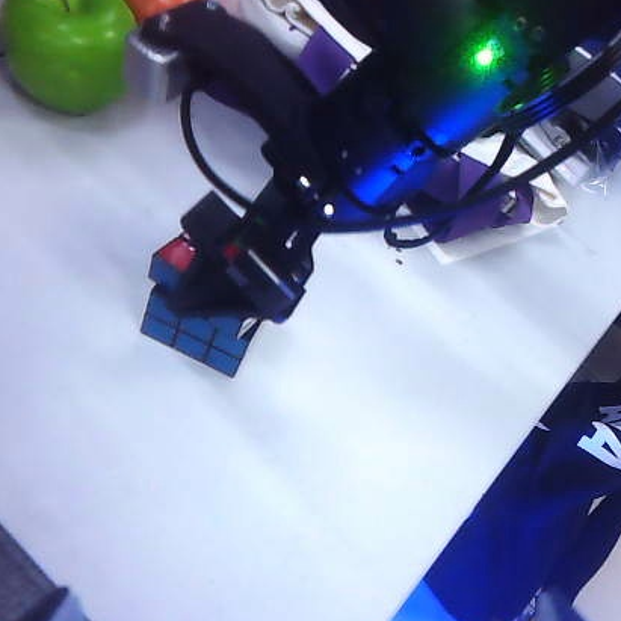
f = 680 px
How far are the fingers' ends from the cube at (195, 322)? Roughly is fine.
11 in

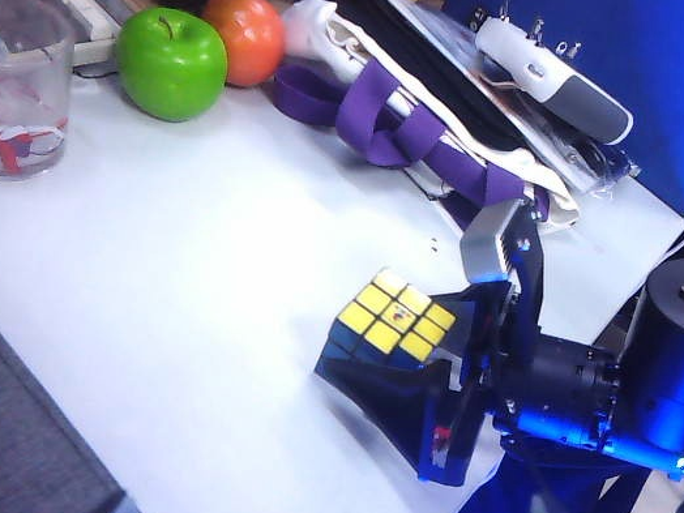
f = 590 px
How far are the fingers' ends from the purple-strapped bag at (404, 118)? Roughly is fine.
17 in

